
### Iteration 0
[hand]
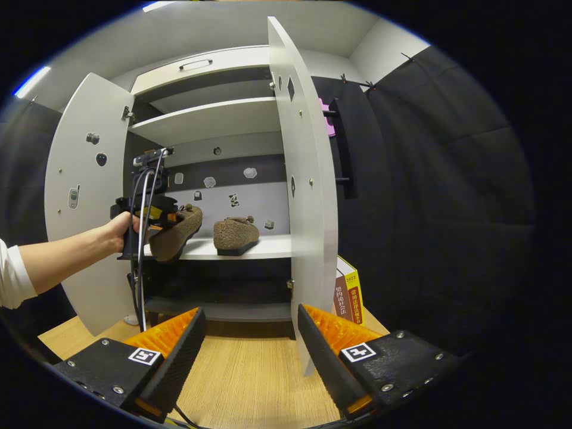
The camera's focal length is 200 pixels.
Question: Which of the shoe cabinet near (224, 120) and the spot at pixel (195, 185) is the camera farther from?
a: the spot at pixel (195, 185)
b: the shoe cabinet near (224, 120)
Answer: a


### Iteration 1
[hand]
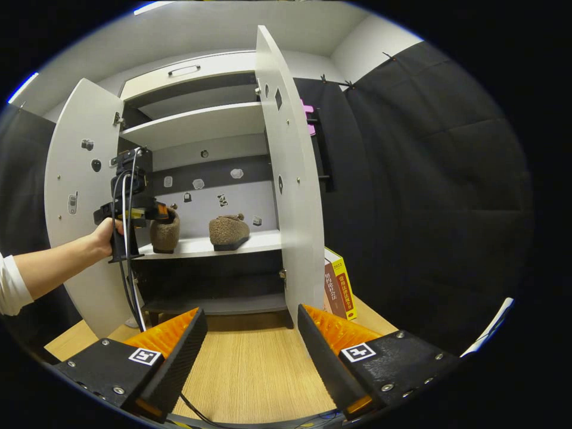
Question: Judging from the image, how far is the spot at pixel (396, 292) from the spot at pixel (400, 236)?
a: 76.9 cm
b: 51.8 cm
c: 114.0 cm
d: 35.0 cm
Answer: d

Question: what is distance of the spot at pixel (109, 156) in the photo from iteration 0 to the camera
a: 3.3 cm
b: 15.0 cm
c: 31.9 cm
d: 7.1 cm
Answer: c

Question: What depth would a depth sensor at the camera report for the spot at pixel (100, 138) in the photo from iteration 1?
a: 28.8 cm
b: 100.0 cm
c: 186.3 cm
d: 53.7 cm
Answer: a

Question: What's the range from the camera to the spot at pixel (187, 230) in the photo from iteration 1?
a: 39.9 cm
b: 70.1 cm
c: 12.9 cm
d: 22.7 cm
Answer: b

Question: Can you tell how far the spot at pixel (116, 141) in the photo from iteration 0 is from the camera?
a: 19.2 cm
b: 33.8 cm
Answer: b

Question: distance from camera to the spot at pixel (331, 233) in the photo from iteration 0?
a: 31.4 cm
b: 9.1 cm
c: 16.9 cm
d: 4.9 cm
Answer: c

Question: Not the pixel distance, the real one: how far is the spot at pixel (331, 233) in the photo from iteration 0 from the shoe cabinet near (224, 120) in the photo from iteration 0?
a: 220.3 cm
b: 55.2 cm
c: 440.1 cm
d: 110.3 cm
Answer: b

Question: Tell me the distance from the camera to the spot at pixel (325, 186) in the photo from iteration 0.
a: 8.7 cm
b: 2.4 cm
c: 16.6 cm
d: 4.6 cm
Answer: c

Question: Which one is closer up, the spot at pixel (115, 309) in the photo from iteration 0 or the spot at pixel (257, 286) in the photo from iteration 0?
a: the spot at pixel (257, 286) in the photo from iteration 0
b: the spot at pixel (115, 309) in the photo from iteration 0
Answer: b

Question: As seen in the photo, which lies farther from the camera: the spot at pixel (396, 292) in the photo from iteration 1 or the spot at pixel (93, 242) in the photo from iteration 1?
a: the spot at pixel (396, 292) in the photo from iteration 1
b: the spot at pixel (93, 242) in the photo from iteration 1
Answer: a

